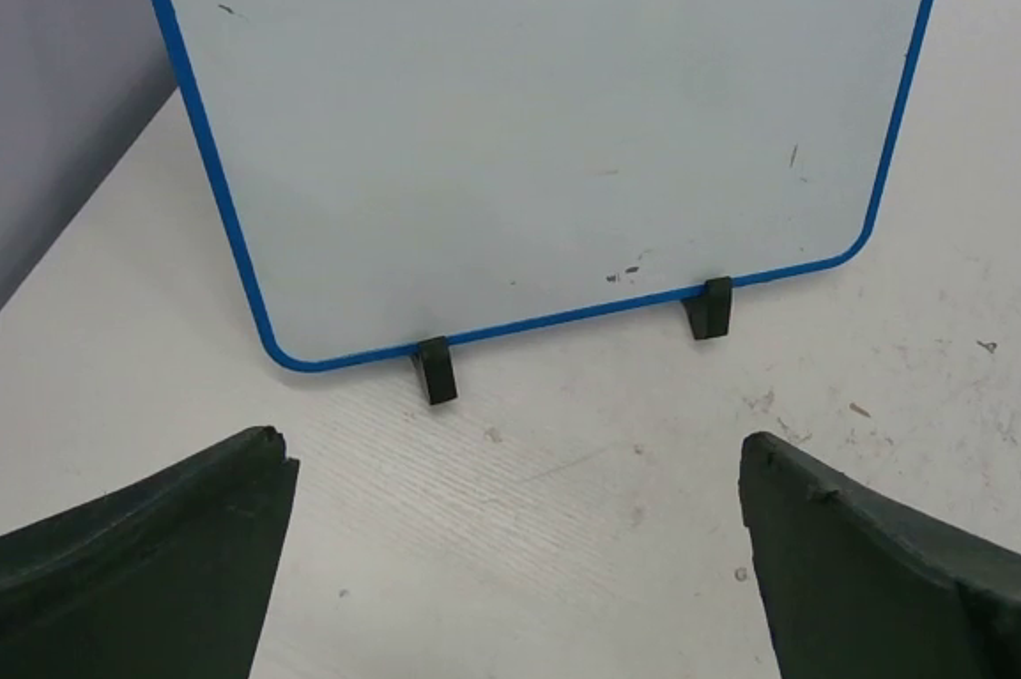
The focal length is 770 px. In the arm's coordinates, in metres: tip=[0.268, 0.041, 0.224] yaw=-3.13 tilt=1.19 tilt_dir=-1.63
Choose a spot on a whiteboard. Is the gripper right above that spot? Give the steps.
Whiteboard: pixel (544, 119)
Where the gripper would land: (447, 531)
Gap right in the image ≈ 0.025 m
Gap up in the image ≈ 0.153 m
Image right, in the arm's axes = (cos(yaw), sin(yaw)) = (cos(-3.13), sin(-3.13)) = (-1.000, -0.012)
Image up, in the arm's axes = (-sin(yaw), cos(yaw)) = (0.012, -1.000)
Move = gap right · image right + gap up · image up = 0.025 · (-1.000, -0.012) + 0.153 · (0.012, -1.000) = (-0.023, -0.153) m
Goal = tip + move = (0.268, 0.041) + (-0.023, -0.153) = (0.245, -0.112) m
Distance to move = √((-0.023)² + (-0.153)²) = 0.155 m
Lined up (within 0.02 m)? 0.155 ≥ 0.02, so no
